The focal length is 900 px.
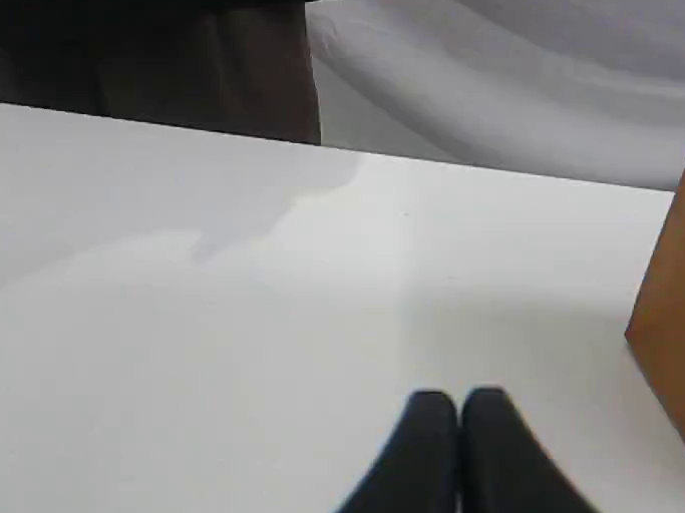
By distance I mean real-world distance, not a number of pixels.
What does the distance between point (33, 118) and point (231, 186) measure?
0.570ft

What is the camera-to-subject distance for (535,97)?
1.32 meters

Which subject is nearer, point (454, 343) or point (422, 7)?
point (454, 343)

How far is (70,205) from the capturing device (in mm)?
587

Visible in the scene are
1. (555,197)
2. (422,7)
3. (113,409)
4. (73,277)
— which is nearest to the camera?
(113,409)

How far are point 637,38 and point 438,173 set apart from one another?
0.71 metres

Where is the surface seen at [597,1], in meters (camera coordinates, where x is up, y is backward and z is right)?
(0.356, -1.225, 0.354)

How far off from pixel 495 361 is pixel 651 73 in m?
0.93

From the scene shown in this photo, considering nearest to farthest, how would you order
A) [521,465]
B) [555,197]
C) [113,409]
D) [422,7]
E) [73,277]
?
[521,465] < [113,409] < [73,277] < [555,197] < [422,7]

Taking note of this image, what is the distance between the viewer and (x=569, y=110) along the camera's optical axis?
1.32 meters

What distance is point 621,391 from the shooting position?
46.5 cm

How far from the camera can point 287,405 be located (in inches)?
17.18

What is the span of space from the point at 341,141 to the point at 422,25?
22.7cm

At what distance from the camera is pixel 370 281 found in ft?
1.77

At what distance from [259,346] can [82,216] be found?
0.556 ft

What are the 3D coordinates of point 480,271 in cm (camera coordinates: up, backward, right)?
(-0.9, -56.0, 8.6)

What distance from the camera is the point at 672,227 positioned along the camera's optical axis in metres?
0.46

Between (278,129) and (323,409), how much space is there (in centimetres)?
52.5

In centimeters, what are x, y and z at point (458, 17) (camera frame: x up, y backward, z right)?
(34.1, -127.2, 16.5)

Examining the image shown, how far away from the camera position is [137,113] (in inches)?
34.47

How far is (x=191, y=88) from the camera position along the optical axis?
2.840 ft

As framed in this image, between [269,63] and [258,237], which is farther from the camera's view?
[269,63]
